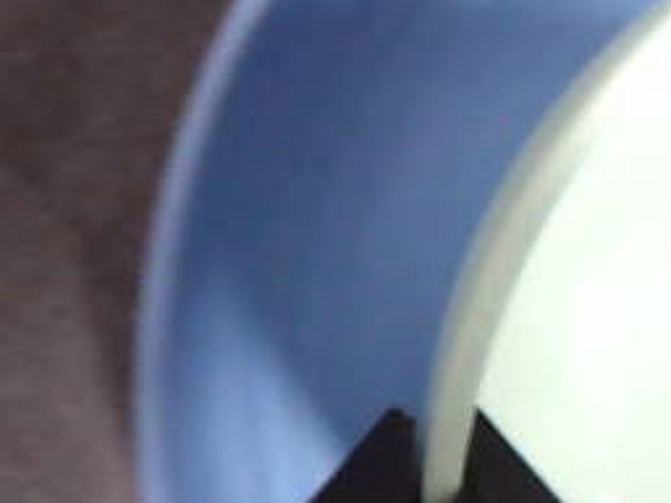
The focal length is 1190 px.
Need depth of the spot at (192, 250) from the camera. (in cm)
Roughly 14.9 cm.
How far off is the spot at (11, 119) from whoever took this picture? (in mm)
Approximately 165 mm.
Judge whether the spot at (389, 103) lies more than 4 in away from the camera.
yes
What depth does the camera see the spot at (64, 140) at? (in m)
Looks like 0.166 m.
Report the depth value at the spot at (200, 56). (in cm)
Roughly 16.9 cm.
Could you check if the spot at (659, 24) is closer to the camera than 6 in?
yes
